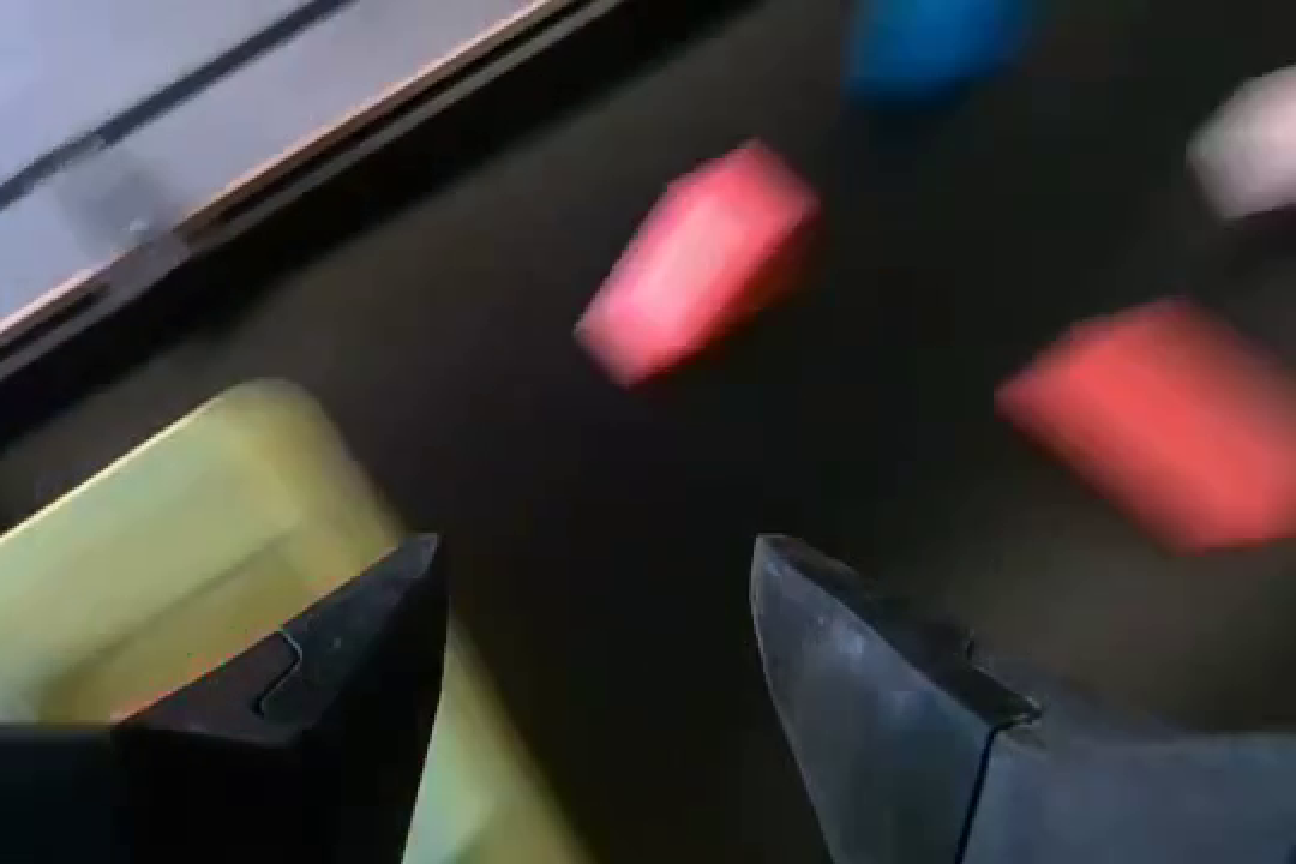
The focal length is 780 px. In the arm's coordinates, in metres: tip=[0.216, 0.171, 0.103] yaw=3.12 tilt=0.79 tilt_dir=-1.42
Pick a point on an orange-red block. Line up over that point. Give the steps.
Orange-red block: pixel (1153, 399)
Going straight down, the gripper lands at: (650, 681)
Error right in the picture ~ 0.135 m
Error up in the picture ~ 0.065 m
Picture right, in the arm's axes = (cos(yaw), sin(yaw)) = (cos(3.12), sin(3.12)) = (-1.000, 0.022)
Picture up, in the arm's axes = (-sin(yaw), cos(yaw)) = (-0.022, -1.000)
Move = error right * picture right + error up * picture up = 0.135 * (-1.000, 0.022) + 0.065 * (-0.022, -1.000) = (-0.136, -0.062) m
Goal = tip + move = (0.216, 0.171) + (-0.136, -0.062) = (0.080, 0.109) m
Distance to move = sqrt((-0.136)**2 + (-0.062)**2) = 0.149 m
Lined up before the move (within 0.02 m)? 0.149 >= 0.02, so no
